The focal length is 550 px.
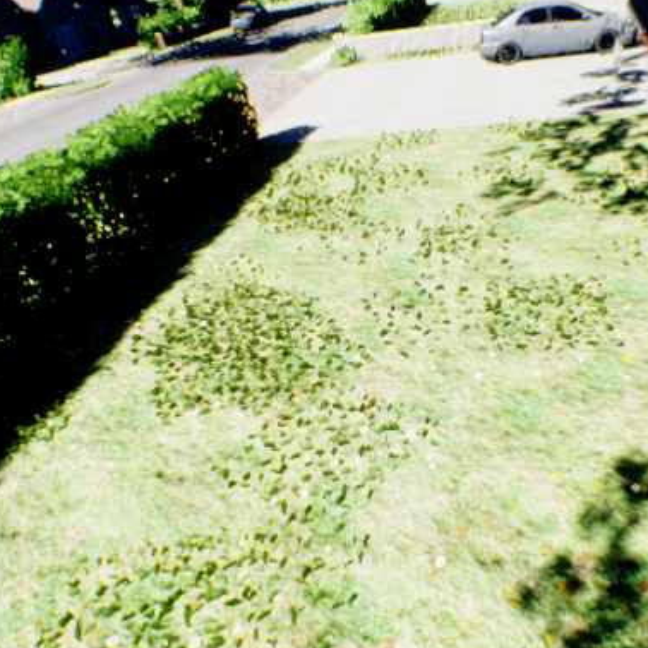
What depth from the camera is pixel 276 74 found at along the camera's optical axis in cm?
2345

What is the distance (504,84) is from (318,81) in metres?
7.78

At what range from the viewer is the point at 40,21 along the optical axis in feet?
138

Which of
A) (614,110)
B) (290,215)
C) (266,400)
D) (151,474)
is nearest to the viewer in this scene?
(151,474)

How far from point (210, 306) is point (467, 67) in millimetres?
15133

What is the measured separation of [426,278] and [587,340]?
2334 mm

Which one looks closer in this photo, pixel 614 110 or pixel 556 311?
pixel 556 311

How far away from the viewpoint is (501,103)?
13.8 metres

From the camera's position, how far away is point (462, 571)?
3706mm

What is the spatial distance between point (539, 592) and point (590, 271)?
14.3 feet

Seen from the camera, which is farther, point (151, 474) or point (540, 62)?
point (540, 62)

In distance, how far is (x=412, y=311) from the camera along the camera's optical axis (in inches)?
259

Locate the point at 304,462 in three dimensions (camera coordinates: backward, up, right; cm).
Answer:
(-493, -123, -14)

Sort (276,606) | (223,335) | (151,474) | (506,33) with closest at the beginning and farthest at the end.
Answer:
(276,606) → (151,474) → (223,335) → (506,33)

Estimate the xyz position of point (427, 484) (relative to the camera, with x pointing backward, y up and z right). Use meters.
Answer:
(-4.40, -1.31, 0.87)

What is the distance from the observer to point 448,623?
345 centimetres

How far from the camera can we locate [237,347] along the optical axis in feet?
21.6

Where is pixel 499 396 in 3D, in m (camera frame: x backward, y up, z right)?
(-5.03, -0.69, 1.69)

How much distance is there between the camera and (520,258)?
7.11 meters

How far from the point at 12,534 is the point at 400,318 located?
425 cm

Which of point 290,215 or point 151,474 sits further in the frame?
point 290,215

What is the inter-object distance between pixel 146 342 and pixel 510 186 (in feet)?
20.8

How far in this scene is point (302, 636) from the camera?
11.9 ft
